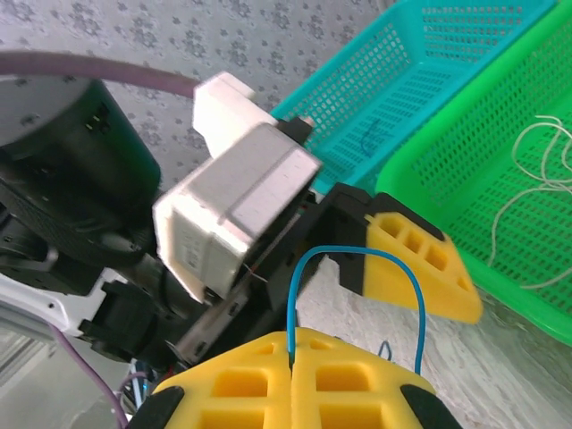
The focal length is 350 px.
So how far is the spot at (548, 46) from the spot at (410, 59) in centimetres? 25.6 cm
Is the camera more than 47 cm away from the spot at (517, 209)? Answer yes or no. No.
Where along the depth axis is the spot at (531, 236), counting from the camera in centimetres? It's roughly 33.5 cm from the lens.
How far does the spot at (410, 59) lie from the point of view of this shot in centimetres? Roughly 60.7 cm from the viewpoint.
what is distance of the spot at (121, 150) to the camera
I need it in centimetres. Looks like 14.9 cm.
So which is further, the spot at (180, 300) or the spot at (128, 324)? The spot at (128, 324) is the farther one.
Camera distance of the spot at (548, 46) in centimetres? Around 37.6 cm.
